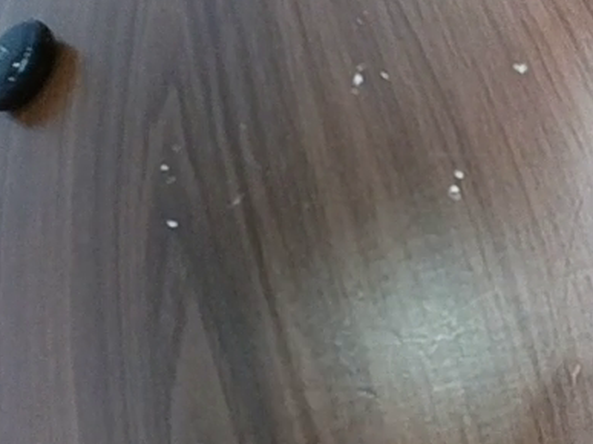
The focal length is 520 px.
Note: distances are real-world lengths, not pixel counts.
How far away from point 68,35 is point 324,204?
17.7 cm

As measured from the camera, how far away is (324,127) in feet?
0.510

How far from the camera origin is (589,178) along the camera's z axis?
11.9 centimetres

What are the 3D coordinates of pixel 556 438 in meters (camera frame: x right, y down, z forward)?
(0.061, 0.051, 0.104)

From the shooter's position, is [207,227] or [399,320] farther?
[207,227]

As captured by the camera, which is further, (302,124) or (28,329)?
(28,329)

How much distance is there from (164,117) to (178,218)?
0.139 feet

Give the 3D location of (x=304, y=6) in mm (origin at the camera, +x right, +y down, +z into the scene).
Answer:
(1, -78, 176)

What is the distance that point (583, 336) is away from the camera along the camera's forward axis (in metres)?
0.109

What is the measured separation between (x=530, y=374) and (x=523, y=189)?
0.158 feet

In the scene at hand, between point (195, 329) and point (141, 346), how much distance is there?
0.022 meters

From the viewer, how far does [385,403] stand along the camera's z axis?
12.3cm

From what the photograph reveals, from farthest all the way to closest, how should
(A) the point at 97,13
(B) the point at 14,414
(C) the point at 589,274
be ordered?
(A) the point at 97,13 > (B) the point at 14,414 > (C) the point at 589,274

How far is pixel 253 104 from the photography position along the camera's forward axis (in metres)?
0.169

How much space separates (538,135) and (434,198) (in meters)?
0.034

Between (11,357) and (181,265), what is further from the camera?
(11,357)

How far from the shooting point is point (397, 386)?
0.123 metres

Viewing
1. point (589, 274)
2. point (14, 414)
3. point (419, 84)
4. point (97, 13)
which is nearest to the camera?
point (589, 274)

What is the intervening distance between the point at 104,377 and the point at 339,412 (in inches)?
3.27

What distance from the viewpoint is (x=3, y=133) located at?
0.760 feet

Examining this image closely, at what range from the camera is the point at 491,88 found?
0.453 ft

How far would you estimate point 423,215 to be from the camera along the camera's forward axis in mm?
135

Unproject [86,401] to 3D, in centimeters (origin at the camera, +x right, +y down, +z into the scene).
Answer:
(-7.4, 6.0, 16.1)
